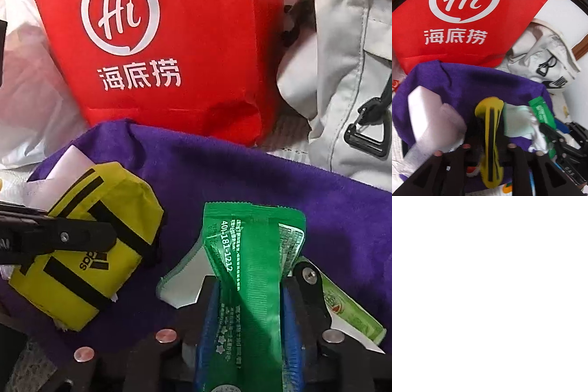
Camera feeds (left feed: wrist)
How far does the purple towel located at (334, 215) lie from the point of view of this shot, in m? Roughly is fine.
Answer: Roughly 0.18 metres.
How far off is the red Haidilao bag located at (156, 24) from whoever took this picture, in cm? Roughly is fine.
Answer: Maybe 19 centimetres.
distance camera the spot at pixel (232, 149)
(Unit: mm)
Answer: Its depth is about 221 millimetres.
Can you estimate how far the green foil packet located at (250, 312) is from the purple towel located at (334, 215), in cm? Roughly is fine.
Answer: About 12 centimetres, straight-line.
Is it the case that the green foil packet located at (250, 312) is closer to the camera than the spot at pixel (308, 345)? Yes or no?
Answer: no
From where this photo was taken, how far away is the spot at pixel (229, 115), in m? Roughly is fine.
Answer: It's 0.23 metres away.
